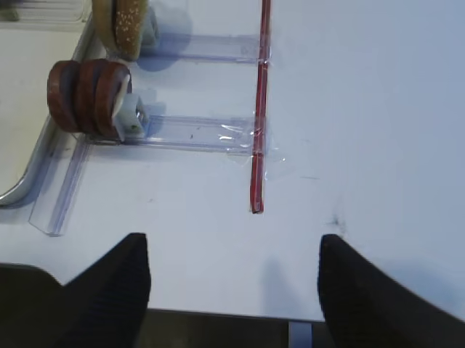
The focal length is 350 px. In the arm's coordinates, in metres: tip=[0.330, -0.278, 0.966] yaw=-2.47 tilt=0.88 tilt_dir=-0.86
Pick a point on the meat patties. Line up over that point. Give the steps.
Meat patties: at (87, 98)
Going straight down, the gripper lands at: (242, 315)
Gap right in the image ≈ -0.124 m
Gap up in the image ≈ 0.159 m
Image right, in the arm's axes = (cos(yaw), sin(yaw)) = (cos(-2.47), sin(-2.47)) = (-0.783, -0.622)
Image up, in the arm's axes = (-sin(yaw), cos(yaw)) = (0.622, -0.783)
Move = gap right * image right + gap up * image up = -0.124 * (-0.783, -0.622) + 0.159 * (0.622, -0.783) = (0.196, -0.047) m
Target = tip + move = (0.330, -0.278) + (0.196, -0.047) = (0.526, -0.325) m
Length of the move = sqrt(0.196^2 + (-0.047)^2) = 0.202 m
Lined up already (within 0.02 m)? 0.202 >= 0.02, so no
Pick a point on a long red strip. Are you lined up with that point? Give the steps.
Long red strip: at (259, 109)
Going straight down, the gripper lands at: (242, 315)
Gap right in the image ≈ 0.020 m
Gap up in the image ≈ 0.194 m
Image right, in the arm's axes = (cos(yaw), sin(yaw)) = (cos(-2.47), sin(-2.47)) = (-0.783, -0.622)
Image up, in the arm's axes = (-sin(yaw), cos(yaw)) = (0.622, -0.783)
Move = gap right * image right + gap up * image up = 0.020 * (-0.783, -0.622) + 0.194 * (0.622, -0.783) = (0.105, -0.164) m
Target = tip + move = (0.330, -0.278) + (0.105, -0.164) = (0.435, -0.442) m
Length of the move = sqrt(0.105^2 + (-0.164)^2) = 0.195 m
Lined up (within 0.02 m)? 0.195 >= 0.02, so no
